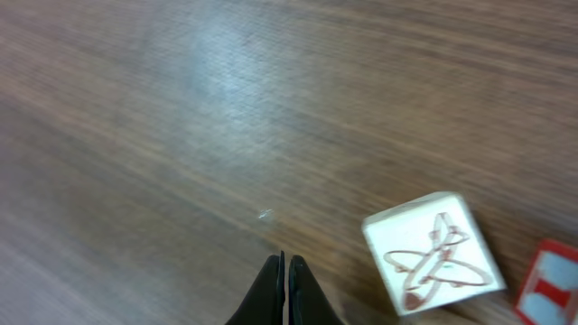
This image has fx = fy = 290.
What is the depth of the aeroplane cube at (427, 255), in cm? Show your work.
Actual size ≈ 3.1 cm
Endpoints: (381, 275), (479, 234)
Size in the image = √((479 − 381)² + (275 − 234)²) = 106 px
Depth = focal length × actual size / size in the image = 290 × 3.1 / 106 = 8.5 cm
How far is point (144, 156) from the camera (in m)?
0.157
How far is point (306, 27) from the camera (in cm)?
13.5
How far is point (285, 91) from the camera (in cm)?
13.6
